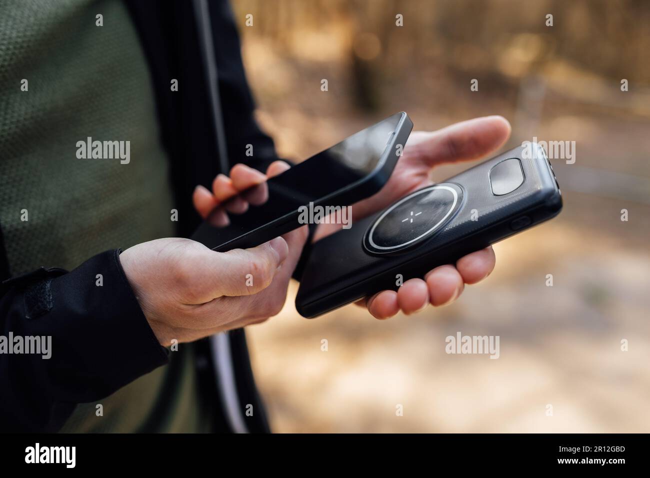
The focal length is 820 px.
[request] distance camera the phone screen
A: 758 millimetres
B: 442 millimetres
C: 150 millimetres
D: 258 millimetres
[reply] B
